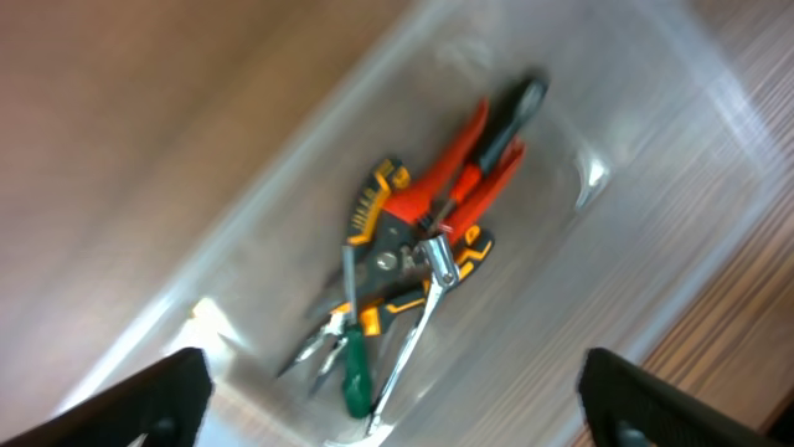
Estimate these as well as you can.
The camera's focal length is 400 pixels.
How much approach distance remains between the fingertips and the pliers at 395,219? About 149 millimetres along the axis.
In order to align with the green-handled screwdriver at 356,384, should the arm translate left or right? Left, judging by the image.
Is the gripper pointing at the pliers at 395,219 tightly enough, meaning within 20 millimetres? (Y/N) N
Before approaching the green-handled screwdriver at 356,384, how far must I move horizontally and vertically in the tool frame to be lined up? Move 26 millimetres left and 134 millimetres down.
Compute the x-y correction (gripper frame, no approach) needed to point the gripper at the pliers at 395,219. It's 2 millimetres left and 32 millimetres down in the gripper's frame.
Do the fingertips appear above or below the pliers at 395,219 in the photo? In the photo, the fingertips are below the pliers at 395,219.
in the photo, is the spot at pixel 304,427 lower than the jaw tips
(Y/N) Y.
